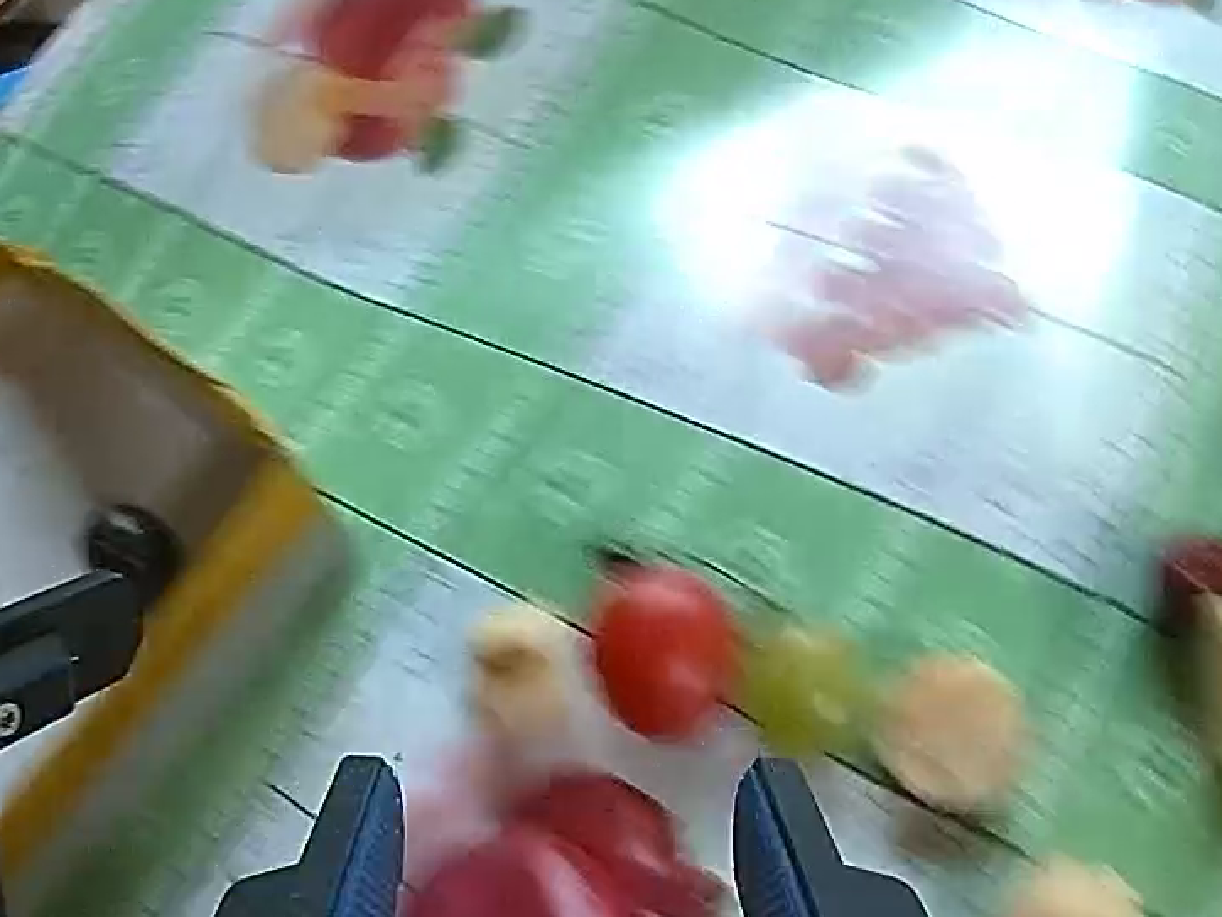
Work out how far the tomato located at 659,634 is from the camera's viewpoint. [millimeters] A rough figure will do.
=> Around 200 millimetres
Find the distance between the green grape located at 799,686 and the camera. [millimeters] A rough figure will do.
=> Around 195 millimetres
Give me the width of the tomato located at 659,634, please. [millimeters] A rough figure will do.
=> Around 29 millimetres
